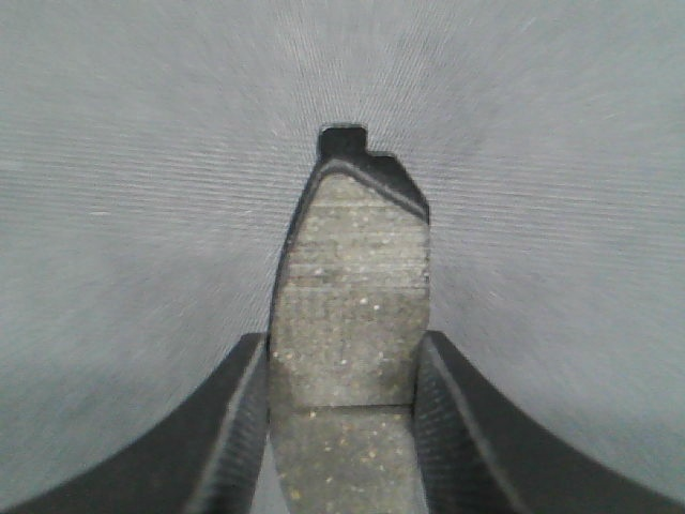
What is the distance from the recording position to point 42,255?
0.208m

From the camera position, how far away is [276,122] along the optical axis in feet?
0.686

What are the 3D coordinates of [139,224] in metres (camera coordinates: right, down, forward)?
(-0.079, -0.006, 0.207)

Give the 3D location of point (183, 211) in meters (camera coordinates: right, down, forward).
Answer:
(-0.062, -0.011, 0.207)

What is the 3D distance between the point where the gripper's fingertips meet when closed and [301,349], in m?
0.012

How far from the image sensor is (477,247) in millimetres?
202

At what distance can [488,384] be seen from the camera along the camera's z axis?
3.67 inches

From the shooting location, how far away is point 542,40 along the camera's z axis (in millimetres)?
208

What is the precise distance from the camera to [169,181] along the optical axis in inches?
8.21

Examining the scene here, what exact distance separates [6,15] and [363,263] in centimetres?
19.8

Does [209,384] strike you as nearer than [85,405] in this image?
Yes

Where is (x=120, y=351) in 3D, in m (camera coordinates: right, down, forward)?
(-0.085, 0.043, 0.204)

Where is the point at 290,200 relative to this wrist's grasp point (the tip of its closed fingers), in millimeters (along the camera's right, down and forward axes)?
(-20, -45, 86)

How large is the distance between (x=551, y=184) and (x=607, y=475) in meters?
0.153

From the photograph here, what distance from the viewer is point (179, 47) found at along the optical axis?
0.213m

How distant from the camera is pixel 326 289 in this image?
11.6 cm

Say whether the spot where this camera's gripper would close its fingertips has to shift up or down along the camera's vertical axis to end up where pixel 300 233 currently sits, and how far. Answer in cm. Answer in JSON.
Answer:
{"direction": "up", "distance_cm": 3.1}

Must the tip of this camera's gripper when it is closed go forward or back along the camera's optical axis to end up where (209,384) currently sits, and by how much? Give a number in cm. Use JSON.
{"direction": "back", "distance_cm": 2.8}

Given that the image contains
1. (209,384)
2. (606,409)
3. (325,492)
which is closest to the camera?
(209,384)

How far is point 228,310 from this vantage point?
8.01 inches

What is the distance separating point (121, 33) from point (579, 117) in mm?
184

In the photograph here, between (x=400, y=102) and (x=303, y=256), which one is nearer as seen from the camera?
(x=303, y=256)

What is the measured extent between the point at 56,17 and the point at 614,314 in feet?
0.812

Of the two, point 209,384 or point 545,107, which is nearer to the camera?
point 209,384

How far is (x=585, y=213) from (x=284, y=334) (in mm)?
139

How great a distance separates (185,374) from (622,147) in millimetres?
187

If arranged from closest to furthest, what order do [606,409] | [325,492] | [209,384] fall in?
[209,384] → [325,492] → [606,409]
